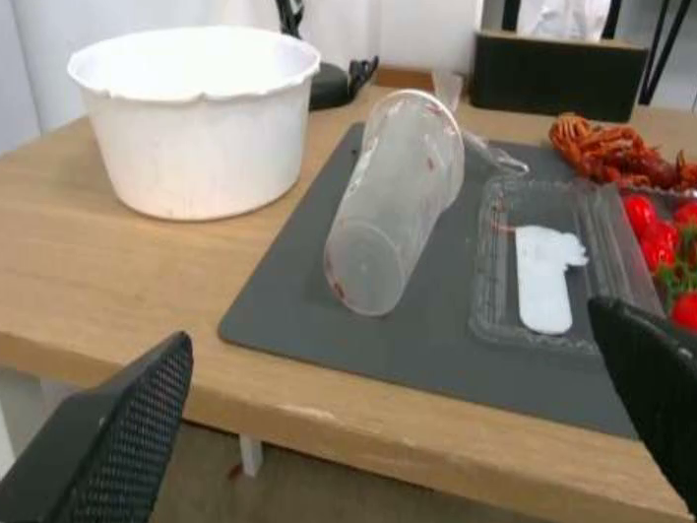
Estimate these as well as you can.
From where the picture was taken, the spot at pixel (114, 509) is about 8.6 centimeters away.
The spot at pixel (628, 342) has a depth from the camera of 9.9 centimeters.
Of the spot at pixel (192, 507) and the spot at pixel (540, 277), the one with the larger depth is the spot at pixel (192, 507).
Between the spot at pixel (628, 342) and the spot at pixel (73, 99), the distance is 115.4 centimeters.
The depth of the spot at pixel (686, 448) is 8.4 centimeters.
